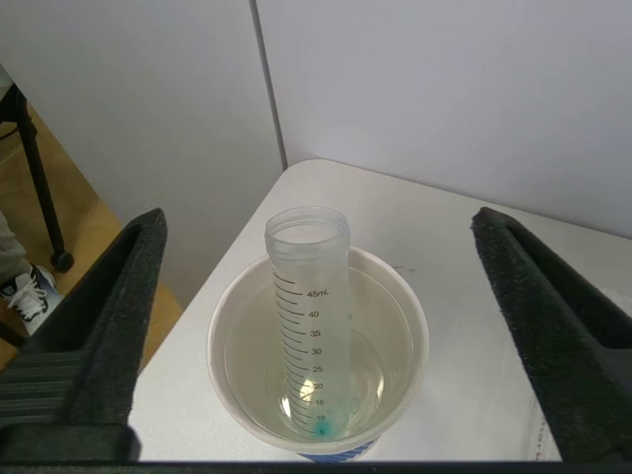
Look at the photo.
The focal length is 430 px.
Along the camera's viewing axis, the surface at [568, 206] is 28 centimetres out.
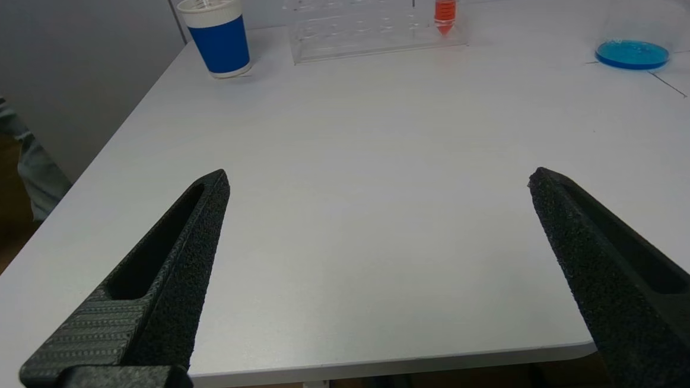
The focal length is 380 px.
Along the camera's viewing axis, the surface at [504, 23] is 55 centimetres out.
